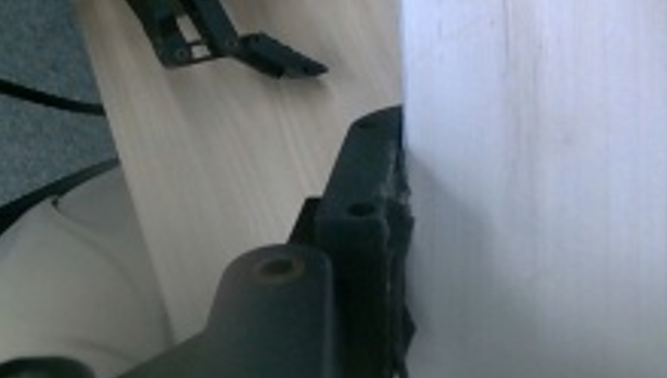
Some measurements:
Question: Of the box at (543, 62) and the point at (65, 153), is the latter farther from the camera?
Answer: Yes

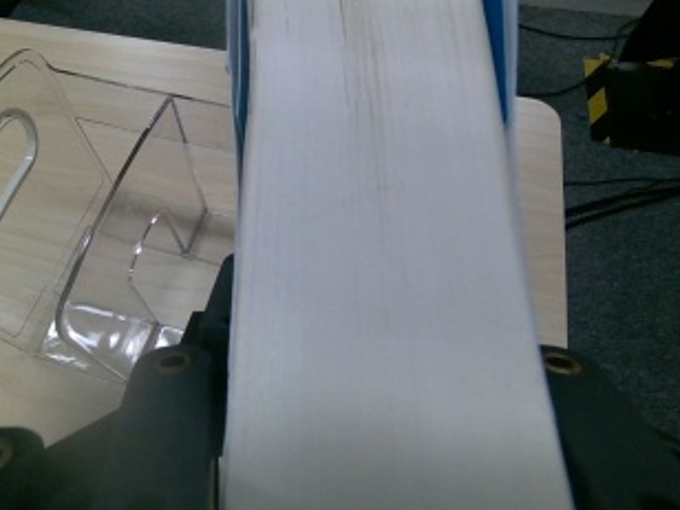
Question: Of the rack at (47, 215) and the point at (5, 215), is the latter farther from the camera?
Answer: No

